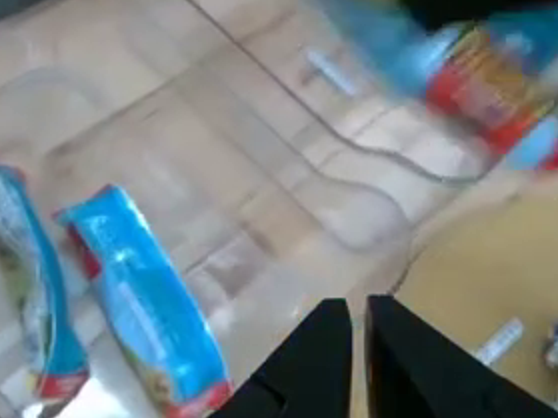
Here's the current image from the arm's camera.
Between the point at column 85, row 43 and the point at column 209, row 405, the lens is nearest to the point at column 209, row 405.
The point at column 261, row 151 appears at a camera distance of 40.2 cm.
From the lens, the point at column 553, row 367 is about 36.8 cm away.
The estimated depth of the point at column 65, row 271 from the camera is 33.8 cm.
In this photo, of the point at column 547, row 1 and the point at column 385, row 233, the one closer to the camera is the point at column 547, row 1.
Between the point at column 209, row 405 and the point at column 385, row 233, the distance is 15.0 cm.
